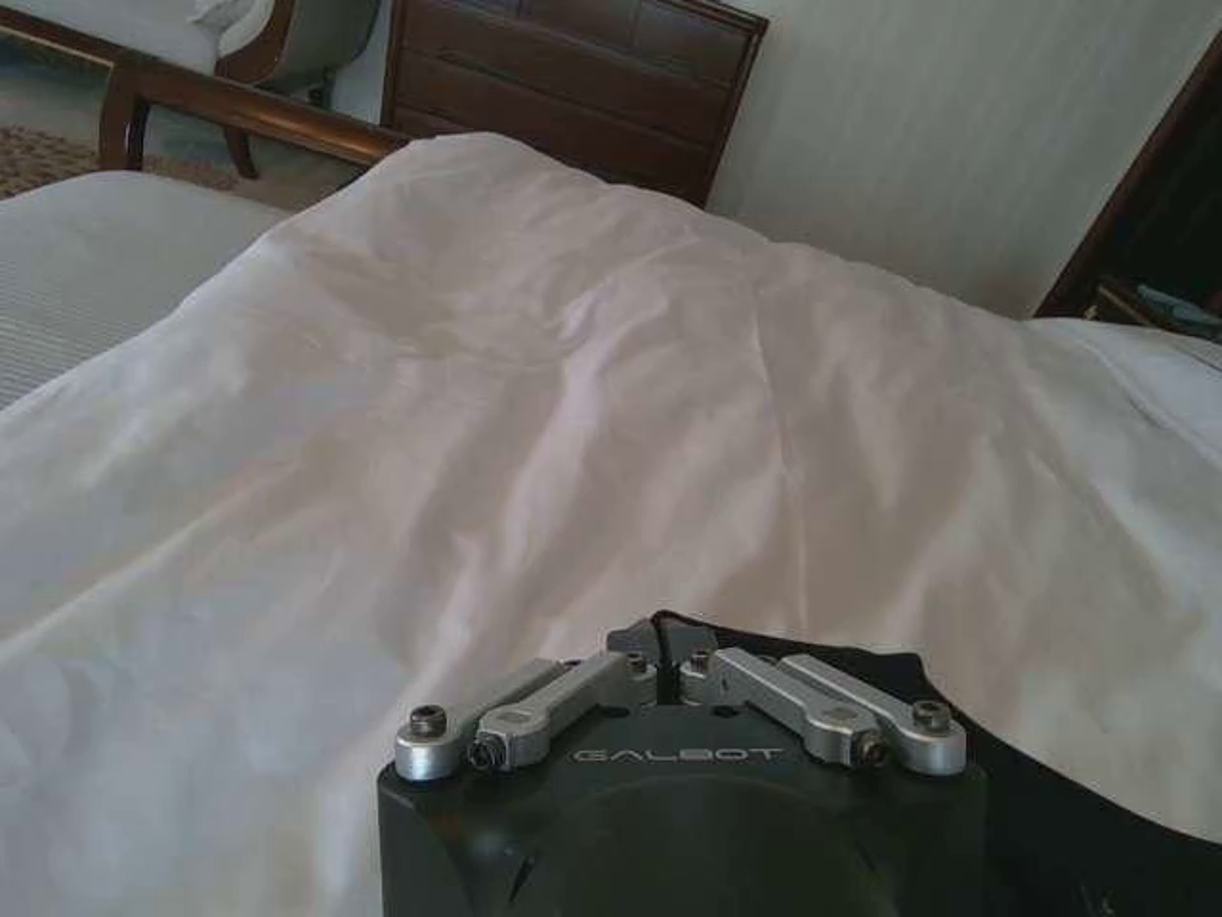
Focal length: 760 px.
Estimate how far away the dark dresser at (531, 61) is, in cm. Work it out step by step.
Physical span ≈ 111.9 cm
Edge pixels: (391, 28), (735, 110)
Span in the image = √((735 − 391)² + (110 − 28)²) = 354 px
Distance from the camera = focal length × physical span / span in the image = 760 × 111.9 / 354 = 240.2 cm
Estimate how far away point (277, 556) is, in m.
0.373
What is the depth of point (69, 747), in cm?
27.5
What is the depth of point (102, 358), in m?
0.454
